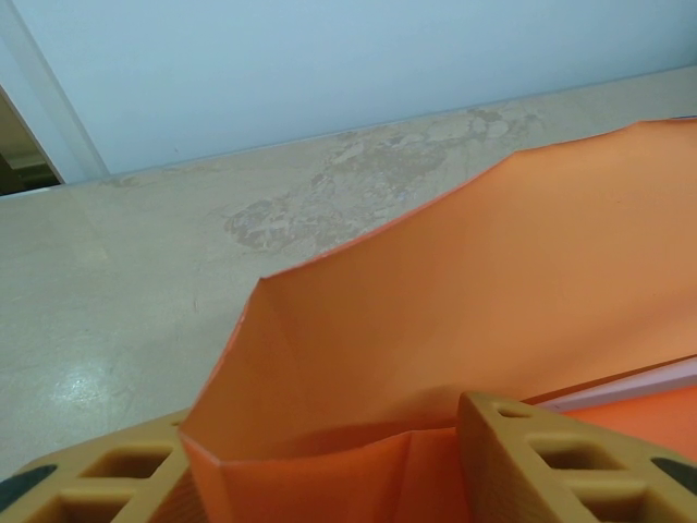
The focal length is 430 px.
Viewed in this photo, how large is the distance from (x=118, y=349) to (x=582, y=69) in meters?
0.69

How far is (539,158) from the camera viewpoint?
0.280ft

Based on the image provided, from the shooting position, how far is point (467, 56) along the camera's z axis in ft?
1.87

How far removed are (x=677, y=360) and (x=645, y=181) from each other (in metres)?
0.05

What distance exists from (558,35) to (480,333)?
24.88 inches

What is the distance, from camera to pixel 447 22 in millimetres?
535

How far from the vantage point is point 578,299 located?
0.316 ft

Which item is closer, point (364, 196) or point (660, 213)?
point (660, 213)

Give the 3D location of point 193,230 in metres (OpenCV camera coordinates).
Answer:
(-0.150, -0.028, 0.423)

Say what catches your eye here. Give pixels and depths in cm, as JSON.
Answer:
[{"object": "paper", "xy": [524, 283], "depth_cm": 9.4}]

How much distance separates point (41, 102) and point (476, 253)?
0.62m

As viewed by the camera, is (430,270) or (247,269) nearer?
(430,270)

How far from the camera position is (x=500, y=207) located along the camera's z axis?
0.09 metres

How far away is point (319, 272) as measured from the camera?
3.30 inches

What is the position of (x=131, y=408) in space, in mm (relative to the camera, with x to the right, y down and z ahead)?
(-144, 101, 285)

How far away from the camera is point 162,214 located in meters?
0.45

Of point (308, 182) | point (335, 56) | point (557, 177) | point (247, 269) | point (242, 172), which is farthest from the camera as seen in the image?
point (335, 56)

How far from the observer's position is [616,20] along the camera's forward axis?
575 mm
